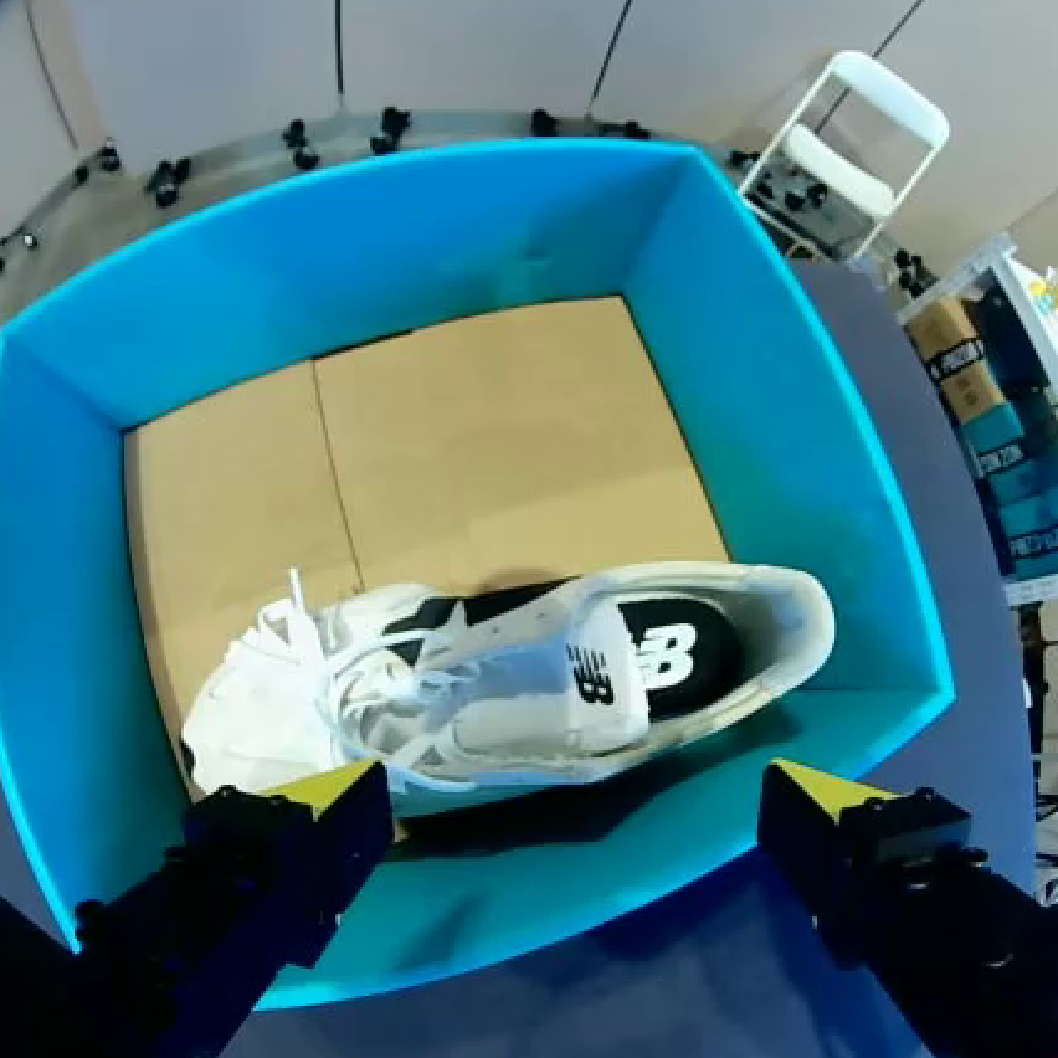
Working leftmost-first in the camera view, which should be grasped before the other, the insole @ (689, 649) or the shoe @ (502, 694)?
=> the shoe
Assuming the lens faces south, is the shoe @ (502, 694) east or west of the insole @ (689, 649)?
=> east
